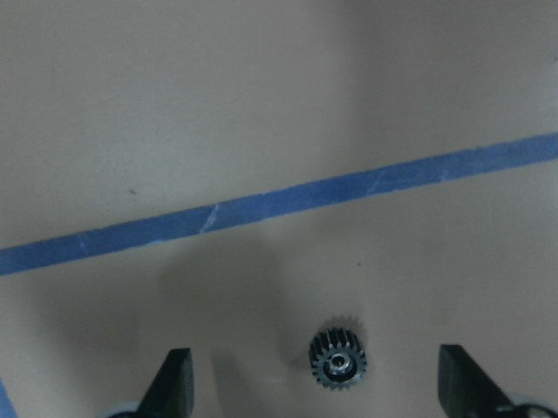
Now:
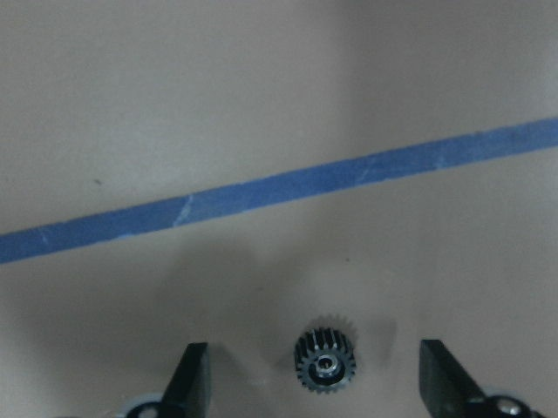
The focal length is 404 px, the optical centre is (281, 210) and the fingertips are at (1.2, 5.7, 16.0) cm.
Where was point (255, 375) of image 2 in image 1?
[271, 373]
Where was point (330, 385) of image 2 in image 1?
[343, 382]
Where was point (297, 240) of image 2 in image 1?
[313, 246]
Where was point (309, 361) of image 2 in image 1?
[323, 359]
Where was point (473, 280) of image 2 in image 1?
[476, 284]
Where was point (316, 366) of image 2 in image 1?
[330, 364]
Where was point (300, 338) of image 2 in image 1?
[314, 337]
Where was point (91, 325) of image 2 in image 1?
[120, 323]
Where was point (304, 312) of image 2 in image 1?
[319, 313]
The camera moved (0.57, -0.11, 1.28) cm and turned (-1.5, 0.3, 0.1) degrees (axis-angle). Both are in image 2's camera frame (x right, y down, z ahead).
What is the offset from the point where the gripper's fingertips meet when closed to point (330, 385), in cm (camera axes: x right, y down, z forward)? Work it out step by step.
Match in image 1: (343, 382)
Lens distortion: small
Without the rotation = (343, 382) rotated by (1.5, -0.3, -0.1) degrees = (340, 369)
Parallax in y = 369 - 385 = -16 px
Pixels from centre = 369 - 210 = 159 px
Depth = (focal length × move down - pixels from centre × move ahead) / parallax = (404 × (-0.11) - 159 × 1.28) / (-16) = (-44.44 - 203.52) / (-16) = -247.96 / (-16) = 15.5 cm
Right of the camera = (x - centre x) × depth / focal length = (330 - 281) × 15.5 / 404 = 1.9 cm
Down from the camera = (y - centre y) × depth / focal length = (385 - 210) × 15.5 / 404 = 6.7 cm
Offset = (right, down, depth) - fingertips = (1.9, 6.7, 15.5) - (1.2, 5.7, 16.0) = (0.7, 1.0, -0.5) cm
Would closing now pinch that exact spot? yes
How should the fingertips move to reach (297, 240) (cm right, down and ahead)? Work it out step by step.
Match in image 1: (313, 246)
Lens distortion: small
Without the rotation = (313, 246) rotated by (1.5, -0.3, -0.1) degrees = (311, 235)
Parallax in x = 311 - 297 = 14 px
Pixels from centre = 311 - 281 = 30 px
Depth = (focal length × move right - pixels from centre × move ahead) / parallax = (404 × 0.57 - 30 × 1.28) / 14 = (230.28 - 38.4) / 14 = 191.88 / 14 = 13.7 cm
Right of the camera = (x - centre x) × depth / focal length = (297 - 281) × 13.7 / 404 = 0.5 cm
Down from the camera = (y - centre y) × depth / focal length = (240 - 210) × 13.7 / 404 = 1.0 cm
Offset = (right, down, depth) - fingertips = (0.5, 1.0, 13.7) - (1.2, 5.7, 16.0) = (-0.7, -4.7, -2.3) cm
Would closing now pinch that exact spot? no
